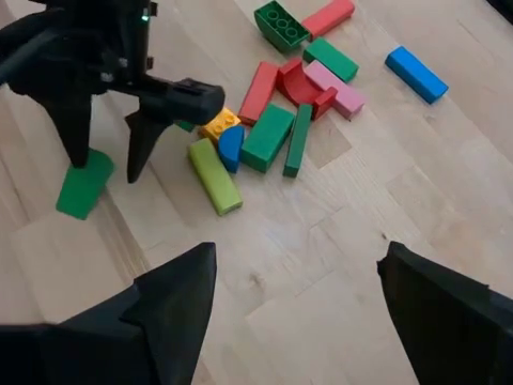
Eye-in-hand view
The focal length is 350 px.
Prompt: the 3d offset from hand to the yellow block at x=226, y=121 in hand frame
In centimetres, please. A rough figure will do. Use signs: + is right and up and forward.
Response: -5, +0, +25

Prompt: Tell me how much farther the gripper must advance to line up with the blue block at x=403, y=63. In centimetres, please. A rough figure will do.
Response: 33

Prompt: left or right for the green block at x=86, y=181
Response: left

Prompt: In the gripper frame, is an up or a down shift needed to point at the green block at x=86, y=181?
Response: down

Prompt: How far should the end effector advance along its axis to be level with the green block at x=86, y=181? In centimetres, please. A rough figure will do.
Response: 21

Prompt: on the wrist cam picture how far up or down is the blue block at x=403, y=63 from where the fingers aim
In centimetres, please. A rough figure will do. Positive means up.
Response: +6

